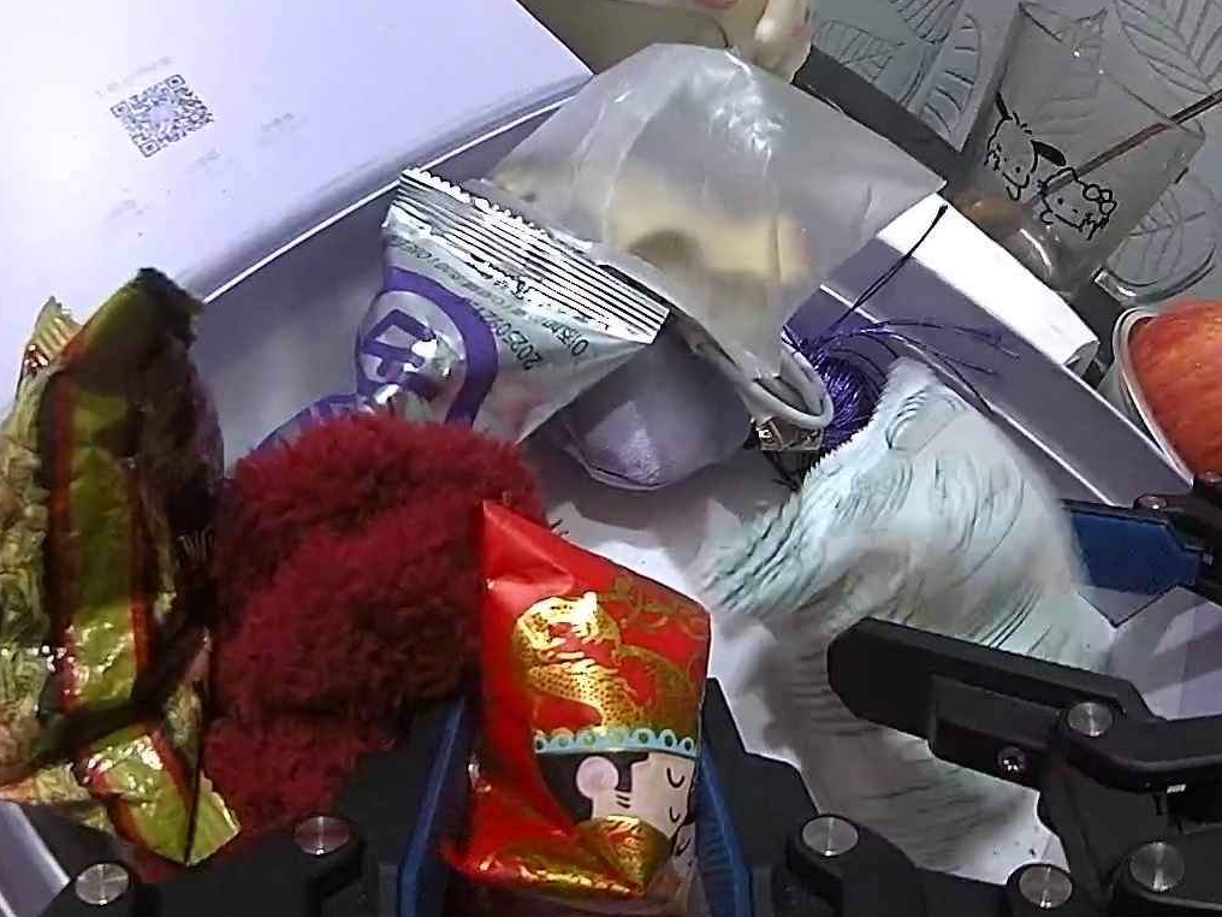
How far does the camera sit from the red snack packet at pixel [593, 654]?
3.8 inches.
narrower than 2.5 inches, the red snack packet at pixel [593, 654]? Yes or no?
Yes.
